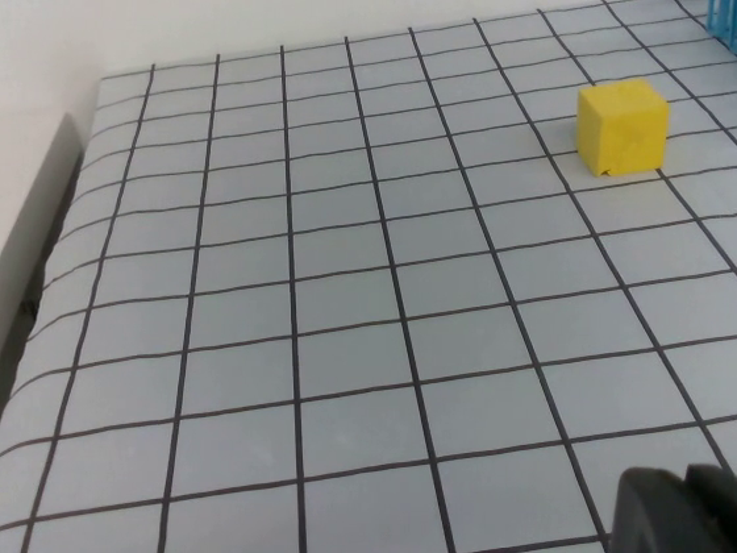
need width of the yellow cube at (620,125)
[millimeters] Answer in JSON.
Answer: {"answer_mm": 49}
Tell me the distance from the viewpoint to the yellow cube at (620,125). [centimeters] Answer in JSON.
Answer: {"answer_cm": 42.3}
